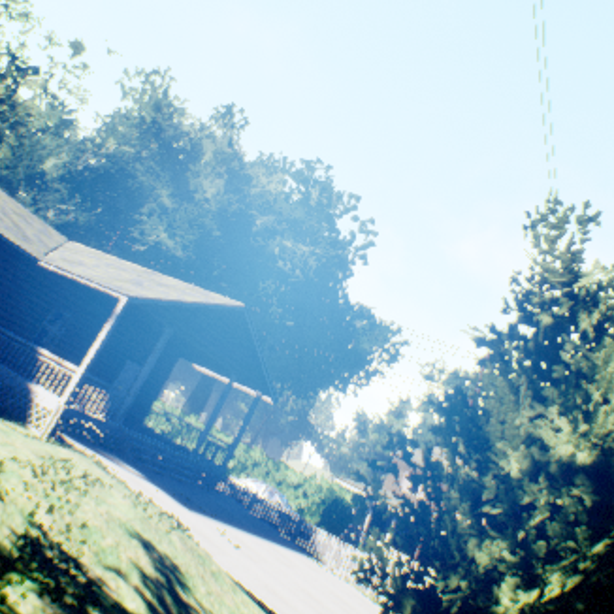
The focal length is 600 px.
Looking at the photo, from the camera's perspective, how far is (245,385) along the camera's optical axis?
27.3 m

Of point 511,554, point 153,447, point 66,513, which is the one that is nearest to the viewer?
point 511,554

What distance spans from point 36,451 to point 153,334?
12.4 metres

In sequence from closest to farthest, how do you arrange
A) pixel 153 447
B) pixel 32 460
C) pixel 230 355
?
pixel 32 460, pixel 153 447, pixel 230 355

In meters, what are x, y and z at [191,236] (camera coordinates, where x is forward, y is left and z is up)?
(67.82, 13.13, 8.34)

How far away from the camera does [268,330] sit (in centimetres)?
6982

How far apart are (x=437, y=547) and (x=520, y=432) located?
1350 millimetres

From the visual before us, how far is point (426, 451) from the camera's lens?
610cm

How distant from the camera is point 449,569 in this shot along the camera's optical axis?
206 inches

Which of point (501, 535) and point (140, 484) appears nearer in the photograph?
point (501, 535)

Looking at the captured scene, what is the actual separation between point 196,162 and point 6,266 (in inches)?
2117

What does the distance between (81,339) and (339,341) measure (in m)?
55.2

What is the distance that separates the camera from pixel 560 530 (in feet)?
16.6

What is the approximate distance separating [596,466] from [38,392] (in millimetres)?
16591

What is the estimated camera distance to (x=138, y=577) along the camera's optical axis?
10.5 metres

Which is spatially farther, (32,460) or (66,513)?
(32,460)

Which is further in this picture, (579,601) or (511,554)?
(511,554)

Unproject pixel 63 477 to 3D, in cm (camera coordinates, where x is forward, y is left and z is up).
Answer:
(1234, 475, -321)

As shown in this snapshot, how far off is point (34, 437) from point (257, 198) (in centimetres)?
5709

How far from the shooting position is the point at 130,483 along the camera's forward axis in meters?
17.2

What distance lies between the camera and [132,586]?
1019 centimetres

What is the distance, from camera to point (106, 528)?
11.2 metres

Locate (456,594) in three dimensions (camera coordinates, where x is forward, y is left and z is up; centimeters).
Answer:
(551, -127, -238)
